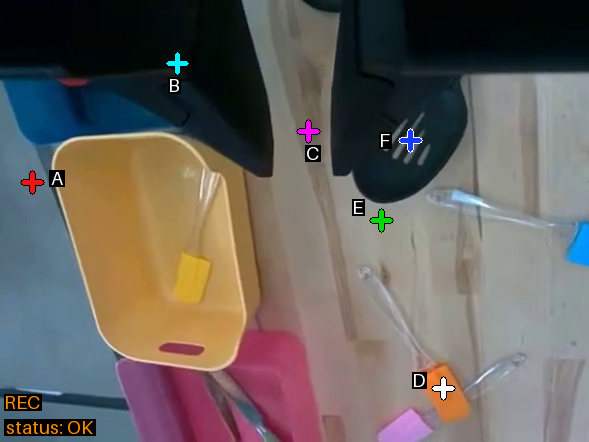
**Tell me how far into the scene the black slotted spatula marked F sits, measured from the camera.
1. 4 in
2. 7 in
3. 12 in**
3

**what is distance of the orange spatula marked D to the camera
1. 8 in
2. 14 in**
2

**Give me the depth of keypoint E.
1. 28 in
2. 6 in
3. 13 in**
3

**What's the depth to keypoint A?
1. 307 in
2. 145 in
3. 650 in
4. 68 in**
4

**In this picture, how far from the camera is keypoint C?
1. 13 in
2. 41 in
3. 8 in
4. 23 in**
1

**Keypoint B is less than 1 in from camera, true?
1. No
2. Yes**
1

